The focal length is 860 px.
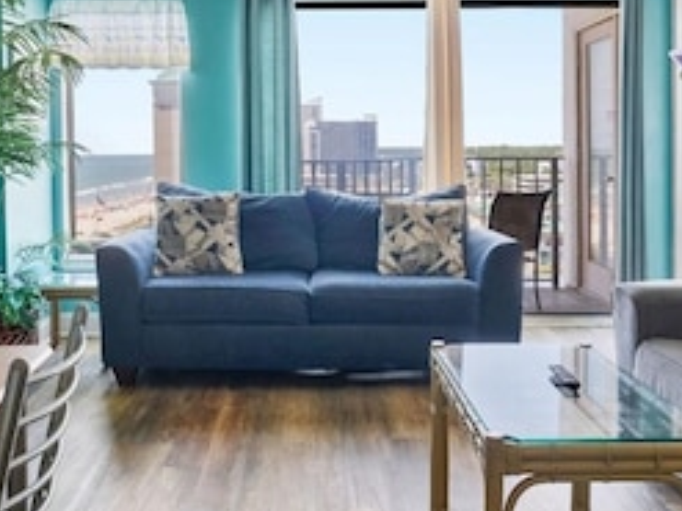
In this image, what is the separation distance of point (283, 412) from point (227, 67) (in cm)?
245

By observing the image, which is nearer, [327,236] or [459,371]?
[459,371]

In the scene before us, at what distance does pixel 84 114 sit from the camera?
5514 millimetres

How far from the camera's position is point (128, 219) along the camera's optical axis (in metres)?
5.80

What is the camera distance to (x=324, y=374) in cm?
440

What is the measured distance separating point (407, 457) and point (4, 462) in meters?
2.34

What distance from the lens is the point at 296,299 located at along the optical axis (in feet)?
13.5

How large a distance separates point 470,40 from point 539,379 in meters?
3.54

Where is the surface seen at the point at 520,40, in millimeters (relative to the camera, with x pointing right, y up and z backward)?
(1365, 1639, -6364)

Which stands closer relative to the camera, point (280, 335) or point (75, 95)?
point (280, 335)

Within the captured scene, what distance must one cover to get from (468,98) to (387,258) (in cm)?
154

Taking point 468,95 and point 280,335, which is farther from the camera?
point 468,95

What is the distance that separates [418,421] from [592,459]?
186cm

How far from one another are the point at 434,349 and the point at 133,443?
1.35 metres

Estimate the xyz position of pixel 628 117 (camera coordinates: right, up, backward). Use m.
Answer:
(1.78, 0.86, -5.24)

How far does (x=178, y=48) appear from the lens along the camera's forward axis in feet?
17.1

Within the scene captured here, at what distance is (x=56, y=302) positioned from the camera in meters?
4.52

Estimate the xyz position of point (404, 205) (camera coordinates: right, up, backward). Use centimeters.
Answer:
(34, 27, -453)

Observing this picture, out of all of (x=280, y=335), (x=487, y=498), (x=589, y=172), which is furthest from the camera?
(x=589, y=172)

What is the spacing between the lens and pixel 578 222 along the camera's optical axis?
6.74 meters

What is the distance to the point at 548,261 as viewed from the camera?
7.32 metres

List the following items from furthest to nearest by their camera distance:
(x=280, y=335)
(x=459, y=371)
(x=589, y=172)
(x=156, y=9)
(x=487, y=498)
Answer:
1. (x=589, y=172)
2. (x=156, y=9)
3. (x=280, y=335)
4. (x=459, y=371)
5. (x=487, y=498)

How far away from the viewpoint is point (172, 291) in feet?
13.5
